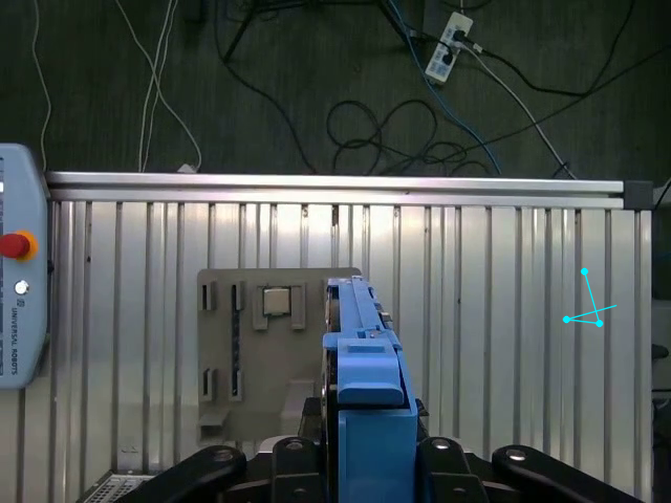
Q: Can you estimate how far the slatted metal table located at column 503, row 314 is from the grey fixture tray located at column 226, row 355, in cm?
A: 36.0 cm
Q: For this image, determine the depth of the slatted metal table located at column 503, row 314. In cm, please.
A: 54.0 cm
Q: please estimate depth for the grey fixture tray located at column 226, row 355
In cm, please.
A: 52.4 cm
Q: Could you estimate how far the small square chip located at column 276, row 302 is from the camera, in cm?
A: 51.8 cm
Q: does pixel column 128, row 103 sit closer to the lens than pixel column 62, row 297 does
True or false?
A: false
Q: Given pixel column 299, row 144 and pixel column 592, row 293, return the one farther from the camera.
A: pixel column 299, row 144
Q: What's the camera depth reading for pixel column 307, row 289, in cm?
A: 52.7 cm
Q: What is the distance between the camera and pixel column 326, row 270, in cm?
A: 53.0 cm
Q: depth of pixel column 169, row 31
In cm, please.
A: 139.5 cm
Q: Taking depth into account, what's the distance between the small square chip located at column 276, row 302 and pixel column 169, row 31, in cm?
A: 129.2 cm
